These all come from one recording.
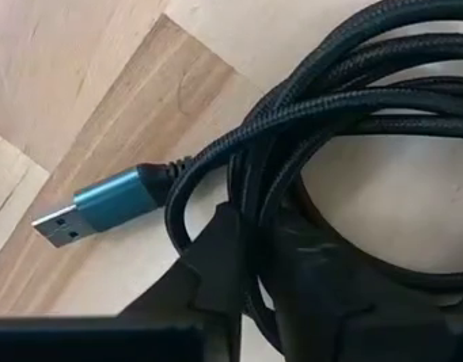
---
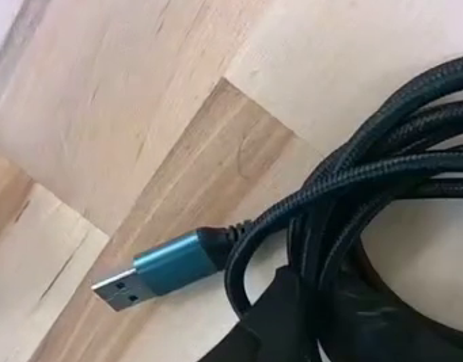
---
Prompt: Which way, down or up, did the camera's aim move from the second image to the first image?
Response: down

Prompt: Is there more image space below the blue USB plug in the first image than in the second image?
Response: yes

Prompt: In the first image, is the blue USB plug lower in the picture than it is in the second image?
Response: no

